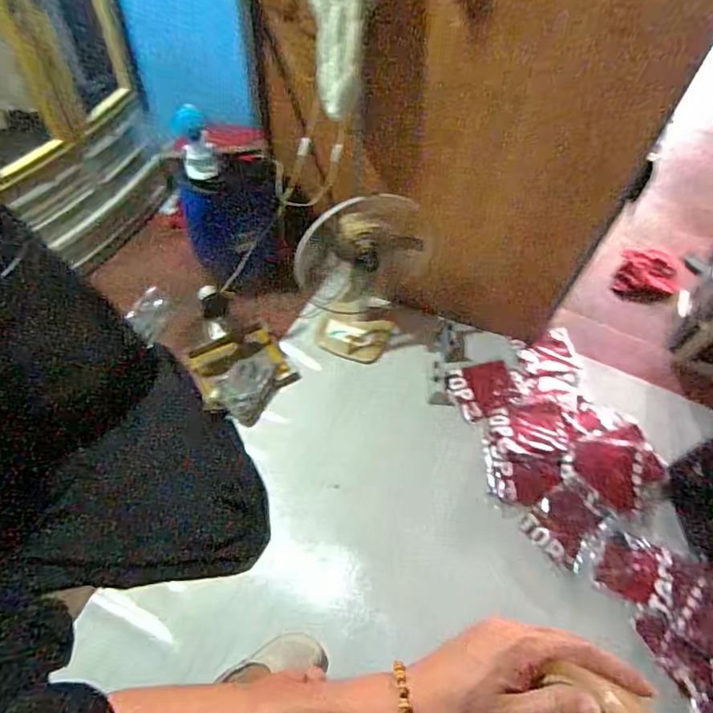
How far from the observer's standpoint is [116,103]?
166.7cm

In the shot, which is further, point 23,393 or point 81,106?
point 81,106

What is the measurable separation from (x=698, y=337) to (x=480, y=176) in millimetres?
982

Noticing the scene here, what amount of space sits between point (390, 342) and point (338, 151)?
656mm

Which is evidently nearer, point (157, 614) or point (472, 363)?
point (157, 614)

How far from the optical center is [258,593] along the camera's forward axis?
4.504 ft

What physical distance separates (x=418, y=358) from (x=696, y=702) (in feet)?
3.874

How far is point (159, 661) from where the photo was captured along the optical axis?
1.238 m

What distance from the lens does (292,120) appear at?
166.9 cm

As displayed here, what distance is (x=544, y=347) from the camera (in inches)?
69.28

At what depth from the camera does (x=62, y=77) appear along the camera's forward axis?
57.50 inches

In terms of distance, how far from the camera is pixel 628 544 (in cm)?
143.6

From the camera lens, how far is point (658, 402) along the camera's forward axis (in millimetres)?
1816

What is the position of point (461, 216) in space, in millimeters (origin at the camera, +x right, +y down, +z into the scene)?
(329, -438, 1558)

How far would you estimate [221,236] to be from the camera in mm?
1668

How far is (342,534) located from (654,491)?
3.047 feet

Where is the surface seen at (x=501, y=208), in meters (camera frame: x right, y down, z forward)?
(0.438, -0.449, 1.502)

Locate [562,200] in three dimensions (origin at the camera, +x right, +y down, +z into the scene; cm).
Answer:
(58.7, -44.6, 141.7)

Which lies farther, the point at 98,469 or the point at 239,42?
the point at 239,42

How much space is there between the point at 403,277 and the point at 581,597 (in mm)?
1097

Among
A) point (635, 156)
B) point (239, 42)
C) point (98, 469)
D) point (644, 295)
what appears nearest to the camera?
point (635, 156)

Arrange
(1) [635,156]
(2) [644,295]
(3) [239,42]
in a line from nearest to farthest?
(1) [635,156] → (3) [239,42] → (2) [644,295]

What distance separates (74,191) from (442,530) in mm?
1621
